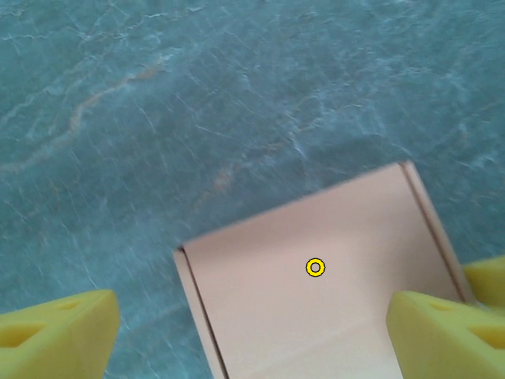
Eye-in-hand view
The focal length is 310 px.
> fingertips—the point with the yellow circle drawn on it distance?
87 millimeters
